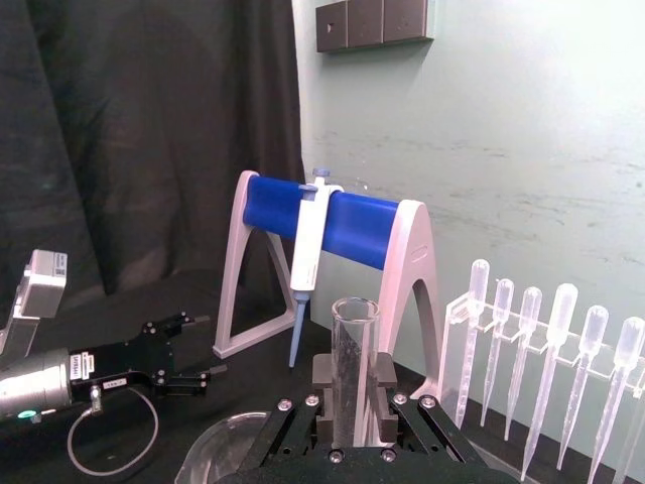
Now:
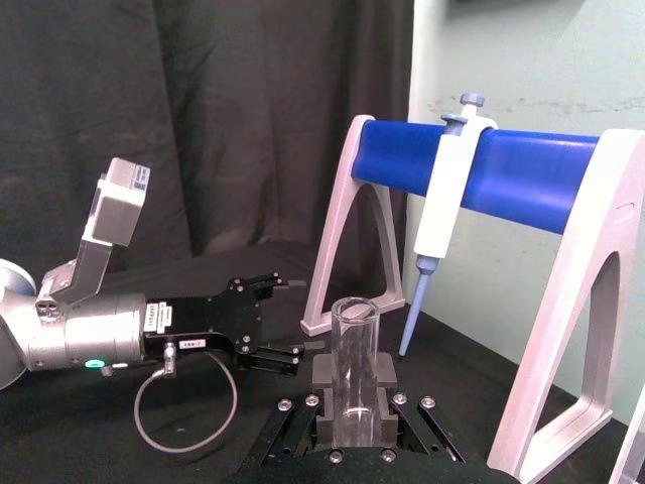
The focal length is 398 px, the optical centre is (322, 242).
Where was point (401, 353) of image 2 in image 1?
[290, 365]
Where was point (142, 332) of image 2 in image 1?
[69, 380]
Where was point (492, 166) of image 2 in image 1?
[340, 221]
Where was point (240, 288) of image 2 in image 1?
[153, 330]
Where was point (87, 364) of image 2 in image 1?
[20, 415]
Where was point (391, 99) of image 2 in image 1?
[283, 135]
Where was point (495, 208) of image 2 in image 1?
[344, 251]
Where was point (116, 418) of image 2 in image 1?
[48, 457]
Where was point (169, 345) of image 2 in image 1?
[94, 388]
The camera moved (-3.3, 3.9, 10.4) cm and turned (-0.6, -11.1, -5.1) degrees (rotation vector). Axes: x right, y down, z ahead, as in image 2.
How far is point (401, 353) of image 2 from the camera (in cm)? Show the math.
In image 1: (290, 365)
Lens distortion: small
Without the rotation = (290, 365) rotated by (0.6, 11.1, 5.1) degrees = (357, 361)
Parallax in x = 357 - 401 = -44 px
Pixels from centre = 357 - 322 = 35 px
Depth = (focal length * move right - pixels from centre * move ahead) / parallax = (398 * (-3.3) - 35 * 10.4) / (-44) = (-1313.4 - 364) / (-44) = -1677.4 / (-44) = 38.1 cm
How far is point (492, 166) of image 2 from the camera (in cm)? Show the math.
In image 1: (340, 221)
Lens distortion: small
Without the rotation = (340, 221) rotated by (0.6, 11.1, 5.1) degrees = (421, 221)
Parallax in x = 421 - 492 = -71 px
Pixels from centre = 421 - 322 = 99 px
Depth = (focal length * move right - pixels from centre * move ahead) / parallax = (398 * (-3.3) - 99 * 10.4) / (-71) = (-1313.4 - 1029.6) / (-71) = -2343 / (-71) = 33.0 cm
